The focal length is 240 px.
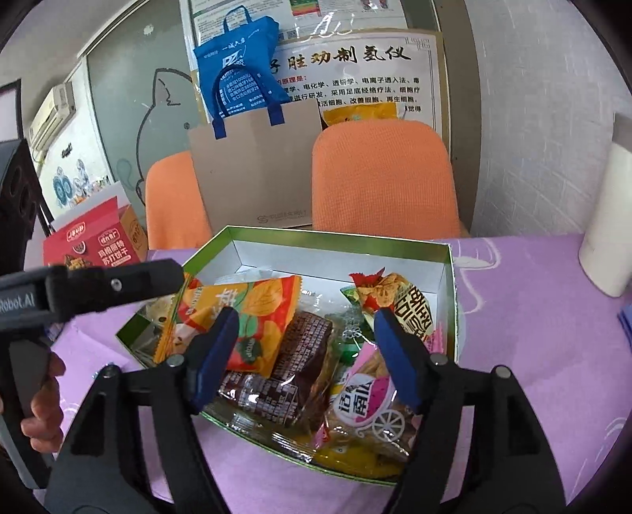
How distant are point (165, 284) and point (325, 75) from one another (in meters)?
0.865

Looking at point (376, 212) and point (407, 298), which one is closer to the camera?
point (407, 298)

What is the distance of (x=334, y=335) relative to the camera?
0.507 ft

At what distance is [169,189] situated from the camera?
791mm

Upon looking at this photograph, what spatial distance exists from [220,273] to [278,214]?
0.452m

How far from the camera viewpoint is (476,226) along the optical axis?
83.2 centimetres

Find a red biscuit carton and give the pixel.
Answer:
(95,241)

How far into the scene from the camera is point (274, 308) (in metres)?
0.143

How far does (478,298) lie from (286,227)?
60.8 cm

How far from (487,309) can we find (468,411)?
121 mm

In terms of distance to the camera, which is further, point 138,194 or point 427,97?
point 138,194

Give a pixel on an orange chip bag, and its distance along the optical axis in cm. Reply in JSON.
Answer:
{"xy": [245, 312], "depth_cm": 14.5}

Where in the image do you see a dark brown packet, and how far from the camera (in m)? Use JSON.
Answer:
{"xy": [300, 356], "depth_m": 0.137}

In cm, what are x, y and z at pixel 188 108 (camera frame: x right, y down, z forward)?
(-51.9, -62.4, 85.9)

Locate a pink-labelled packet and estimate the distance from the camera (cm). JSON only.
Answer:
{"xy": [371, 399], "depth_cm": 9.5}

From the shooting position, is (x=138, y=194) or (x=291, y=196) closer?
(x=291, y=196)

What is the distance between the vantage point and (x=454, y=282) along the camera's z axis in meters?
0.167

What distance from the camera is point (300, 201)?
715 mm

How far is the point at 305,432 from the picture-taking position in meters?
0.114

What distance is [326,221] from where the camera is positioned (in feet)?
1.938

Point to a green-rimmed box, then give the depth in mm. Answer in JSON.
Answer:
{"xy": [450, 277], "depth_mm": 181}

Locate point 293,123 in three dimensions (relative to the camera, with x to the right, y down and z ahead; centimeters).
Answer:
(-3.2, -34.2, 60.7)
